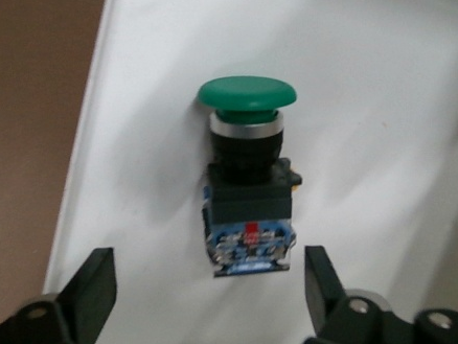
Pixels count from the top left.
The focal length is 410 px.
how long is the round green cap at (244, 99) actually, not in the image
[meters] 0.045 m
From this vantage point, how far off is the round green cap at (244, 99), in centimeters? 18.6 cm
